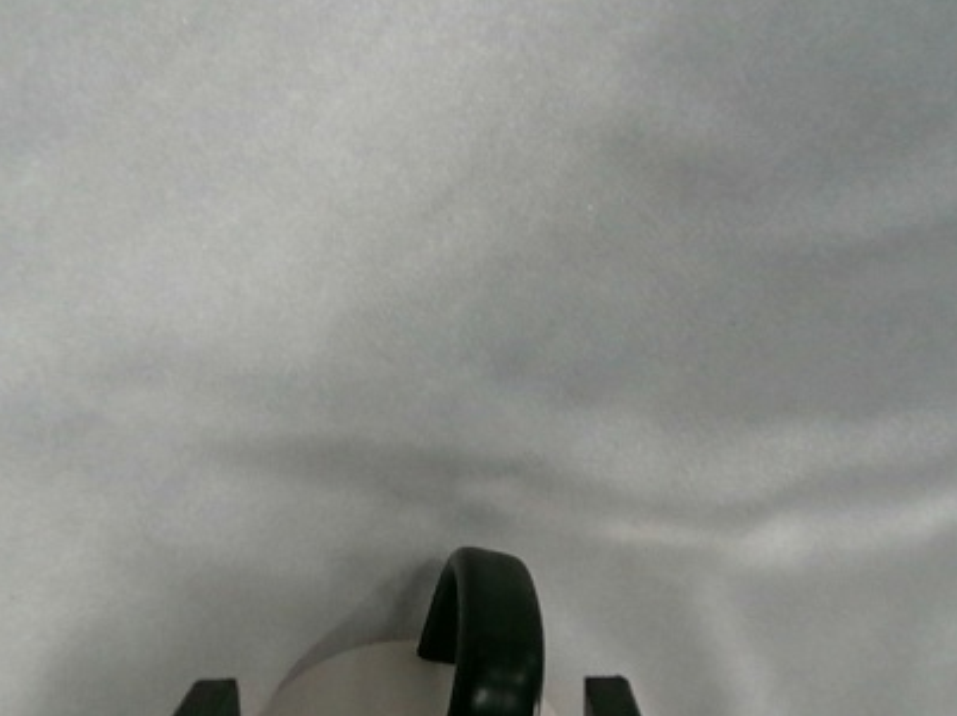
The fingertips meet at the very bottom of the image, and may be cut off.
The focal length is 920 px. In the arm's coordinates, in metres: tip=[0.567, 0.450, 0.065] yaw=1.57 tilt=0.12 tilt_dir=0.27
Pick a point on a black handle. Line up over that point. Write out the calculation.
Black handle: pixel (482, 631)
Spot straight below the gripper: (419, 567)
Gap right in the image: about 0.012 m
Gap up in the image: about 0.019 m (measured in the arm's xy plane; from this camera angle, the point appears below the landing spot)
Image right, in the arm's axes = (cos(yaw), sin(yaw)) = (cos(1.57), sin(1.57)) = (0.001, 1.000)
Image up, in the arm's axes = (-sin(yaw), cos(yaw)) = (-1.000, 0.001)
Move = gap right * image right + gap up * image up = 0.012 * (0.001, 1.000) + 0.019 * (-1.000, 0.001) = (-0.019, 0.012) m
New position = tip + move = (0.567, 0.450) + (-0.019, 0.012) = (0.548, 0.462) m
Length of the move = sqrt((-0.019)^2 + 0.012^2) = 0.022 m
Lined up to begin with (within 0.02 m)? 0.022 >= 0.02, so no
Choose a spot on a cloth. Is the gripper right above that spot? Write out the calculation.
Cloth: pixel (244, 210)
Spot straight below the gripper: (419, 567)
Gap right in the image: about -0.036 m
Gap up in the image: about 0.086 m
Image right, in the arm's axes = (cos(yaw), sin(yaw)) = (cos(1.57), sin(1.57)) = (0.001, 1.000)
Image up, in the arm's axes = (-sin(yaw), cos(yaw)) = (-1.000, 0.001)
Move = gap right * image right + gap up * image up = -0.036 * (0.001, 1.000) + 0.086 * (-1.000, 0.001) = (-0.086, -0.036) m
New position = tip + move = (0.567, 0.450) + (-0.086, -0.036) = (0.481, 0.414) m
Length of the move = sqrt((-0.086)^2 + (-0.036)^2) = 0.093 m
Lined up (within 0.02 m)? 0.093 >= 0.02, so no
